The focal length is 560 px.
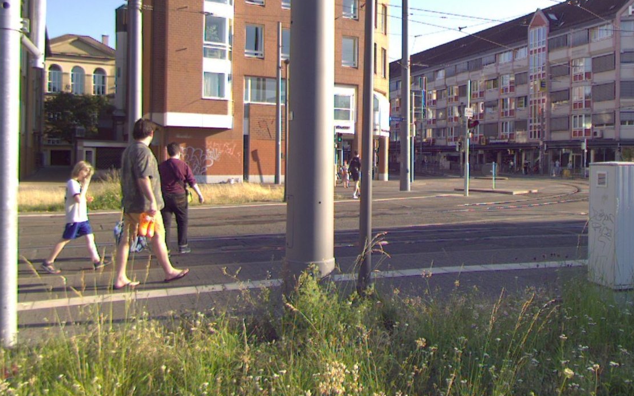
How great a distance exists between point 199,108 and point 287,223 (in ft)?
101

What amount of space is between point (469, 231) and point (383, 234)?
66.3 inches

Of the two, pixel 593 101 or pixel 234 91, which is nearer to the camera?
pixel 234 91

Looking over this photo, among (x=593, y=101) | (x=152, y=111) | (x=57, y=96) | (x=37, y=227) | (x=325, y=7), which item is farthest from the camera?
(x=57, y=96)

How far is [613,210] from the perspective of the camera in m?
4.74

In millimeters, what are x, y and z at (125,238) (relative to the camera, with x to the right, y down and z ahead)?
(-2100, 417, 6633)

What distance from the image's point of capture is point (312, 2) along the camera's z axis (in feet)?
14.2

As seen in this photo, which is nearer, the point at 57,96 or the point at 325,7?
the point at 325,7

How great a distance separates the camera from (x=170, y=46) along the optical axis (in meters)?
33.1

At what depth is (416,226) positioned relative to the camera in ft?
37.4

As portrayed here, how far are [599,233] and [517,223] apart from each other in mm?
7250

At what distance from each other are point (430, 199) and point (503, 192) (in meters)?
5.19

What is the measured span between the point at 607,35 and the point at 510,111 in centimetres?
1795

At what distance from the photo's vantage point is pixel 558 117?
62542mm

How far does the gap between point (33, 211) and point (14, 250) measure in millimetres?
6562

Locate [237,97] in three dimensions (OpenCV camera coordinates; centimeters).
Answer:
(-492, -611, 3588)

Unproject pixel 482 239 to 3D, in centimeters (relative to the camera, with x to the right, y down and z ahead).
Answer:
(279, 69, 938)

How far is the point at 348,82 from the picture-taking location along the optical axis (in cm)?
3909

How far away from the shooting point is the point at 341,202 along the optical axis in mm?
17237

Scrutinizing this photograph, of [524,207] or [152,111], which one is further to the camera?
[152,111]

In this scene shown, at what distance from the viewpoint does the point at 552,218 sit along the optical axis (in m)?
12.8

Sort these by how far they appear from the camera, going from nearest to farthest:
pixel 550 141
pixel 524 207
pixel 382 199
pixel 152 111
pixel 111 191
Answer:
pixel 111 191 → pixel 524 207 → pixel 382 199 → pixel 152 111 → pixel 550 141

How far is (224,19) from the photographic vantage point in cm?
3436
